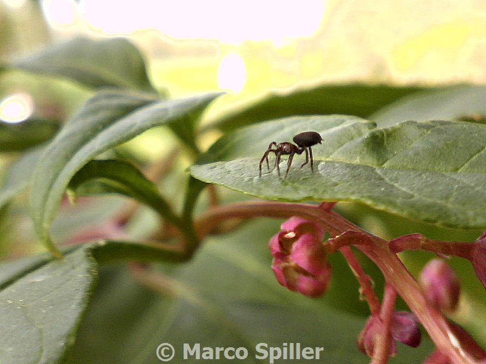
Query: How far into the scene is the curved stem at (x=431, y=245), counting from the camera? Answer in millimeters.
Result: 48 mm
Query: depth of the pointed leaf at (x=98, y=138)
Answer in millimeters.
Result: 58 mm
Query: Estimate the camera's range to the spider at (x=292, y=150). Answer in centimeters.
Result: 5.5 cm
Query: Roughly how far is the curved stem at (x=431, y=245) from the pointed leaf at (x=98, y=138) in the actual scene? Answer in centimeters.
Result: 2.9 cm
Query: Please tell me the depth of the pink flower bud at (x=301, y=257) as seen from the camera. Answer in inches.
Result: 2.0 in
